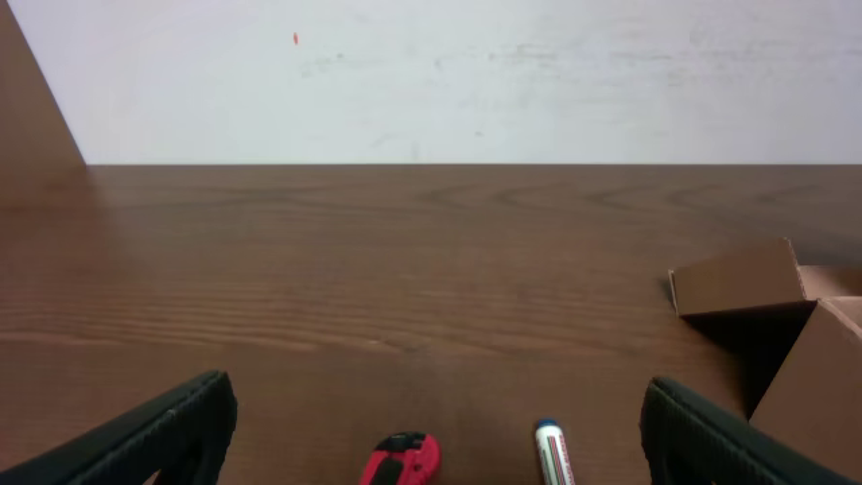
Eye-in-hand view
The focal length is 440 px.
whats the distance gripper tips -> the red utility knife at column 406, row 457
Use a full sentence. The red utility knife at column 406, row 457 lies roughly 17 cm from the fingertips.
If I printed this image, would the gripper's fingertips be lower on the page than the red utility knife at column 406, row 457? No.
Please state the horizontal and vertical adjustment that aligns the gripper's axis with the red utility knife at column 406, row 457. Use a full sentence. The sideways and vertical offset from the gripper's axis to the red utility knife at column 406, row 457 is 2 cm to the left and 14 cm down.
